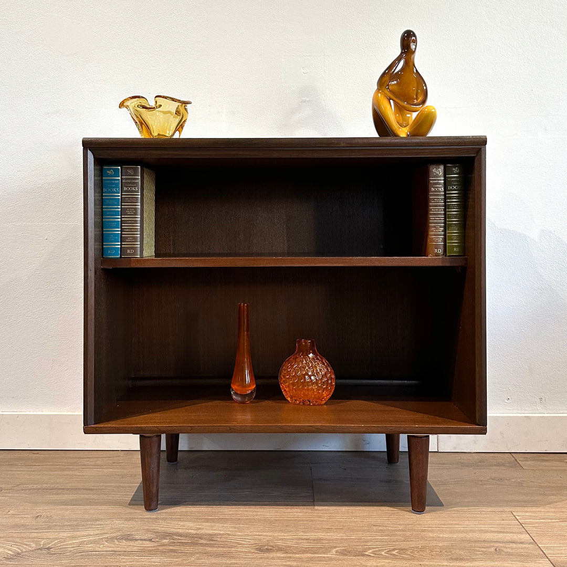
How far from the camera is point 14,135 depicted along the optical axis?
1471mm

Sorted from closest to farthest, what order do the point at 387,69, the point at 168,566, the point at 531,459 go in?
the point at 168,566 < the point at 387,69 < the point at 531,459

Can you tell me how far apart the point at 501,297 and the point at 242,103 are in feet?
3.08

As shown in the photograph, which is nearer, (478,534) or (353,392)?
(478,534)

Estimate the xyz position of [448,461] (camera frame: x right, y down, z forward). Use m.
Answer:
(0.46, 0.50, 1.40)

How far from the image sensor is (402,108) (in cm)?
118

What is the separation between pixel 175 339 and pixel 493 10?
1295 millimetres

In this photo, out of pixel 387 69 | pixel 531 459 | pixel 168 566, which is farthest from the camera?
pixel 531 459

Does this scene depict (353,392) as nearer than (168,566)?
No

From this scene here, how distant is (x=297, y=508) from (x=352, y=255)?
0.65 meters

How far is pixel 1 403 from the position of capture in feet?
4.92

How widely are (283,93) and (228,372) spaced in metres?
0.81

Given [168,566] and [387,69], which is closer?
[168,566]

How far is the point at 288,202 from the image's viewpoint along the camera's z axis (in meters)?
1.38

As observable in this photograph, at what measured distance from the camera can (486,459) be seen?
4.66ft

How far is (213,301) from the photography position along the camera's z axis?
140cm

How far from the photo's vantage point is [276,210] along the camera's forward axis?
1385 mm

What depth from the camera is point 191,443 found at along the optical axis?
1.49 metres

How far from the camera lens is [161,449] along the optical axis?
1.51m

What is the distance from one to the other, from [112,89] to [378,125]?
2.58ft

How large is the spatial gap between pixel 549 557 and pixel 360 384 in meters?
0.58

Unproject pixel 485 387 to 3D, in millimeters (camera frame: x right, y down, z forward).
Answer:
(436, 225, 1085)

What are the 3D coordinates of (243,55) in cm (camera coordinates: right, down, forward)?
(-12, -65, 144)
